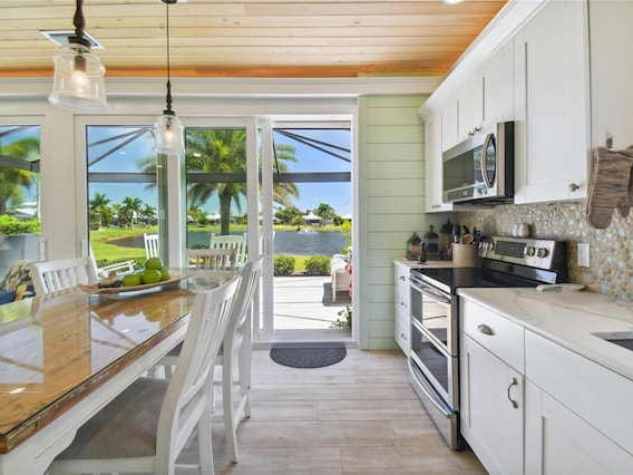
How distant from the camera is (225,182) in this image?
3.18 meters

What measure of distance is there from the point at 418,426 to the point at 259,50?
3.15 m

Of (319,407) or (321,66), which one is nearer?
(319,407)

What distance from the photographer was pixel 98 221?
10.5ft

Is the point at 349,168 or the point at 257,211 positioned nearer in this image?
the point at 257,211

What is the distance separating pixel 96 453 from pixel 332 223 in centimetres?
337

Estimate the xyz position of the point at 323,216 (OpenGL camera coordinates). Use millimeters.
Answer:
(99, 274, -4081)

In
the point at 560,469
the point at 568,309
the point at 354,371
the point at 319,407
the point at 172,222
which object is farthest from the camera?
the point at 172,222

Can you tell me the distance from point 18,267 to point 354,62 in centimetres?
381

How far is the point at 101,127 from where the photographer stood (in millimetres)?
3154

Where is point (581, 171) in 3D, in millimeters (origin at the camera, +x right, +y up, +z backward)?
(1091, 273, -1247)

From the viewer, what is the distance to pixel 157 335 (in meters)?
1.06

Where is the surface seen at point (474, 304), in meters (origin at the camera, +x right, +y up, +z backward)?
(0.80, -0.34, -1.54)

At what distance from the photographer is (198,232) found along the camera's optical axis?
126 inches

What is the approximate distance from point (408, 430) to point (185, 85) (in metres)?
3.39

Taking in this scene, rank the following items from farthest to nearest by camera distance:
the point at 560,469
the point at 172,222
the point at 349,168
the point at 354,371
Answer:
1. the point at 349,168
2. the point at 172,222
3. the point at 354,371
4. the point at 560,469

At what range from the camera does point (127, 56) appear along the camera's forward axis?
284 centimetres

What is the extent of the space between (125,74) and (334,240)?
296 cm

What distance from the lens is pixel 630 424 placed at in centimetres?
75

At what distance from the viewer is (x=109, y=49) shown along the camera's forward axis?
2714 millimetres

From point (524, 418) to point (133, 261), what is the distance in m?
3.43

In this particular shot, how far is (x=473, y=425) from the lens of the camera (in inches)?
61.6

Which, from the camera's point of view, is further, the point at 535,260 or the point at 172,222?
the point at 172,222
